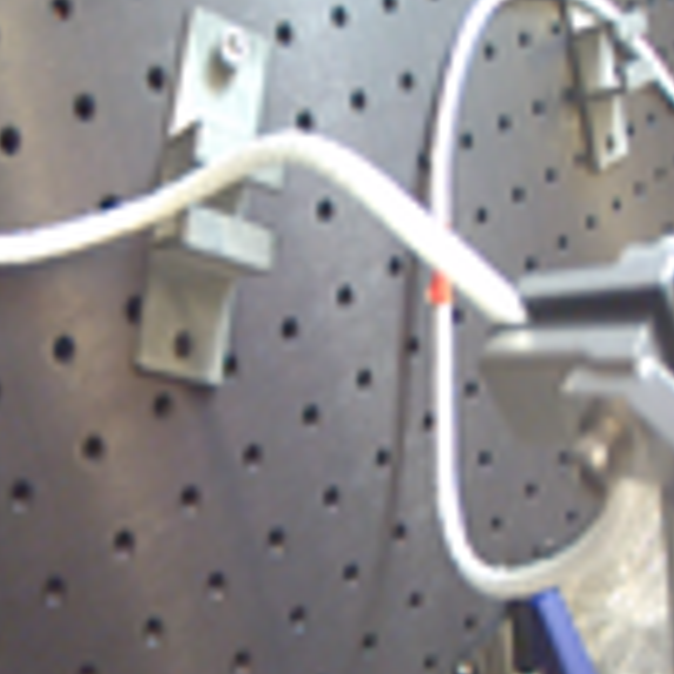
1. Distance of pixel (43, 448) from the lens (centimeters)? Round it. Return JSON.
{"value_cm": 20}
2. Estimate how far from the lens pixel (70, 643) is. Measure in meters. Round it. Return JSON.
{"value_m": 0.20}
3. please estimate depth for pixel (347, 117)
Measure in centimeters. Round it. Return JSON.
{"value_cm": 26}
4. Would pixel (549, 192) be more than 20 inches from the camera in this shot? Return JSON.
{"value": false}
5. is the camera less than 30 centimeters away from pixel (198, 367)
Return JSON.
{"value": true}
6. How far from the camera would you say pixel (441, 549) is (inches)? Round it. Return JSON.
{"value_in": 11}
